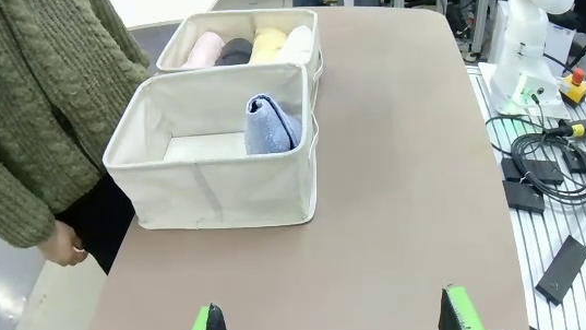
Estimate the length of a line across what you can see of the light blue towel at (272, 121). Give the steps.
True size ≈ 6.6 cm
Edges: (272, 99), (272, 152)
Size in the image = 152 - 99 = 53 px
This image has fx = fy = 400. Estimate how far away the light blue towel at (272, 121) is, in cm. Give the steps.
Distance = focal length * true size / size in the image = 400 * 6.6 / 53 = 49.8 cm
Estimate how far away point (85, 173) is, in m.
0.62
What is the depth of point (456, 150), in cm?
64.7
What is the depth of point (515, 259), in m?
0.50
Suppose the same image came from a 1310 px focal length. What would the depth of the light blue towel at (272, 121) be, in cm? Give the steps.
Distance = focal length * true size / size in the image = 1310 * 6.6 / 53 = 163.1 cm
